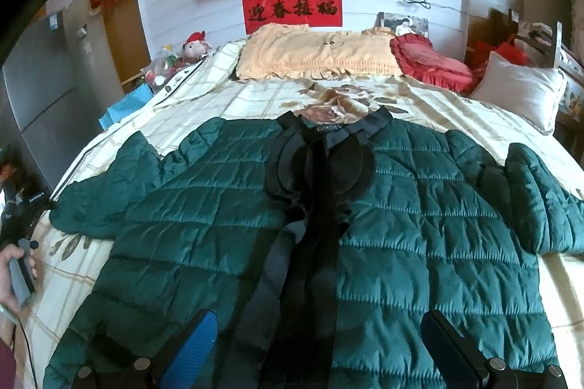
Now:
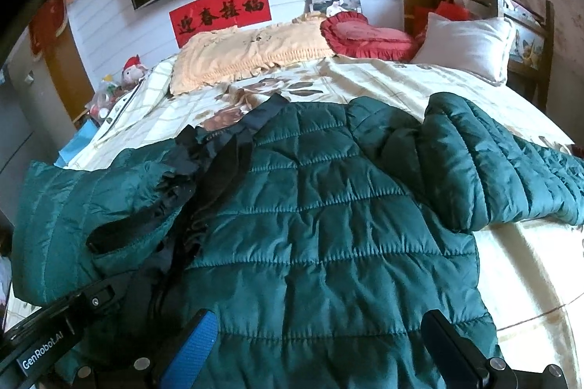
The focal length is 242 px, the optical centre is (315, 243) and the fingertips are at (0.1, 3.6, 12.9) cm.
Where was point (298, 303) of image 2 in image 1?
[441, 284]
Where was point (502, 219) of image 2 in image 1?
[557, 249]
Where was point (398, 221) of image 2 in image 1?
[498, 238]
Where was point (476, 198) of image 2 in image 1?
[544, 231]
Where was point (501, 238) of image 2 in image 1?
[547, 263]
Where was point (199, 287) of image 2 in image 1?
[355, 261]
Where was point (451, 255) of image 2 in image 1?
[526, 268]
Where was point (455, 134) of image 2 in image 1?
[534, 182]
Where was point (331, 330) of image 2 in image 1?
[463, 308]
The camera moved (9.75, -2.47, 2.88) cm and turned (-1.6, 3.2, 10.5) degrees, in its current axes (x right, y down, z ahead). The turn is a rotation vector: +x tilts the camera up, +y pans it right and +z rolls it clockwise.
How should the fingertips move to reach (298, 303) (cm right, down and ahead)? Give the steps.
In image 1: (441, 284)
Lens distortion: too large to triangulate
Depth ≈ 13.6 cm
Right of the camera = (x - centre x) · depth / focal length = (298 - 315) · 13.6 / 242 = -1.0 cm
Down from the camera = (y - centre y) · depth / focal length = (303 - 243) · 13.6 / 242 = 3.4 cm
Offset = (right, down, depth) - fingertips = (-1.0, 3.4, 13.6) - (0.1, 3.6, 12.9) = (-1.1, -0.2, 0.7) cm
Between the fingers? maybe
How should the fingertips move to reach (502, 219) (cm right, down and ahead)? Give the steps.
In image 1: (557, 249)
Lens distortion: too large to triangulate
Depth ≈ 13.2 cm
Right of the camera ≈ 13.2 cm
Down from the camera ≈ -1.7 cm
Offset = (right, down, depth) - fingertips = (13.2, -1.7, 13.2) - (0.1, 3.6, 12.9) = (13.1, -5.3, 0.3) cm
Between the fingers? no
